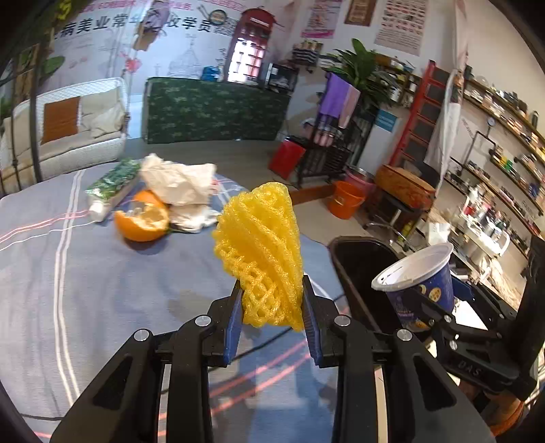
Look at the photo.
### Distance of the surface at (221,369) from the lens? No need to be exact. Reply in plain English.
The range from the camera to the surface at (221,369) is 144mm.

### Based on this photo, what's the distance between the surface at (241,211) and the surface at (423,206)? No need to be exact. Reply in plain English.
In the real scene, the surface at (241,211) and the surface at (423,206) are separated by 1642mm, point to point.

### From this vantage point, how far off is the surface at (130,329)? No need to be exact. Reply in plain English.
In camera coordinates, the surface at (130,329) has a depth of 146mm.

### From where this photo was taken, how far away is the surface at (190,87)? No need to be exact. Reply in plain English.
The estimated depth of the surface at (190,87) from the camera is 1661mm.

### Estimate how far from the lens the surface at (154,361) is. No need to be exact. Reply in plain English.
The distance from the camera to the surface at (154,361) is 56mm.

### quick check: the surface at (423,206) or the surface at (241,211) closer to cam? Reply in plain English.
Between the surface at (423,206) and the surface at (241,211), the lens is nearest to the surface at (241,211).

### Compute the depth of the surface at (324,394) in camera coordinates. No need to be exact. Reply in plain English.
Relative to the camera, the surface at (324,394) sits at a depth of 143mm.

